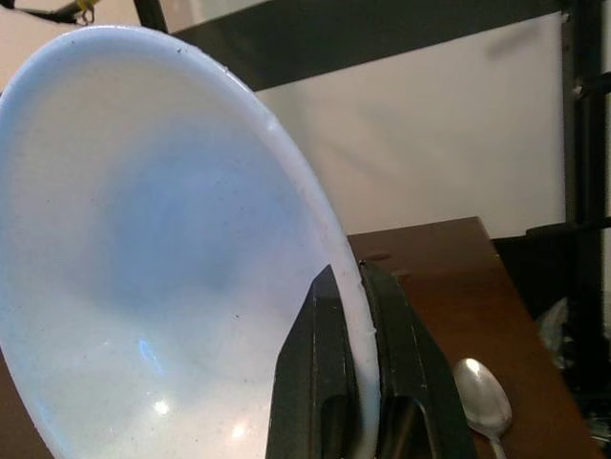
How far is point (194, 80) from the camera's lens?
72 mm

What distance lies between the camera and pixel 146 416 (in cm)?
13.8

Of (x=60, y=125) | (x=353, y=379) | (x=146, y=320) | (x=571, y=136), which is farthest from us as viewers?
(x=571, y=136)

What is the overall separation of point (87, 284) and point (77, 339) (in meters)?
0.021

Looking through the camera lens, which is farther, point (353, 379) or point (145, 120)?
point (145, 120)

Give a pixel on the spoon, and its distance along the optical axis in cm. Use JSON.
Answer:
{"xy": [482, 394], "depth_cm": 29.0}

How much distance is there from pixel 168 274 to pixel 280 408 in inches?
3.62

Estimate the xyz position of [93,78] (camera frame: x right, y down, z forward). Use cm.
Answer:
(-5.1, -3.5, 9.2)

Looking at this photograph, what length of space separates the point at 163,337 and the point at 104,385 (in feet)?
0.087

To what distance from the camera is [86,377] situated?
139 millimetres

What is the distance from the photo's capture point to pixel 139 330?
146mm

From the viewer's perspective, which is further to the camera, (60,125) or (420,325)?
(60,125)

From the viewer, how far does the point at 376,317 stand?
7.2 centimetres

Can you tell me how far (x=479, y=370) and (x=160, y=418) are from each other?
0.861 feet

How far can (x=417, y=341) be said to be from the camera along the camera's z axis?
6.9 cm

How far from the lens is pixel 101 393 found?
138 millimetres

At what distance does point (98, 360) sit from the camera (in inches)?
5.59

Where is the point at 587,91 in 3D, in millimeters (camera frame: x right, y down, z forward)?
(489, -232, 673)
